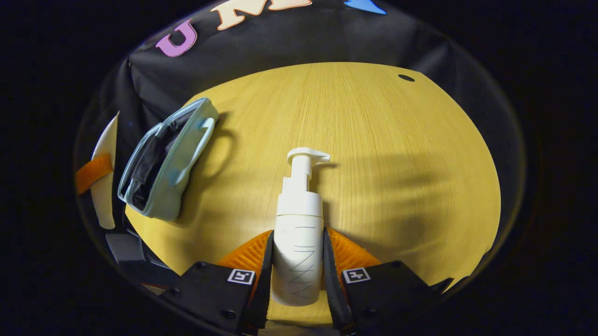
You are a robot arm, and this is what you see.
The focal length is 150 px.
**I need the actual distance from point (324, 79) to point (353, 97), not the on-screen one. Report lengths in m. Number only.**
0.142

**point (366, 108) further from lens than point (324, 79)**
no

**What's the distance between point (225, 164) and point (256, 65)? Report lengths in m. Number only.**
0.574

**Depth reading at point (353, 97)? Report lengths in m. Number only.**
0.277

**Tell me how far it is between point (252, 265) and point (249, 173). Report lengths in m. Number only.**
0.180

**Is point (256, 65) in front of point (225, 164), as seen from the camera?**
no

**I'd like the distance from the camera to point (249, 173). Report lengths in m. Number only.**
0.238

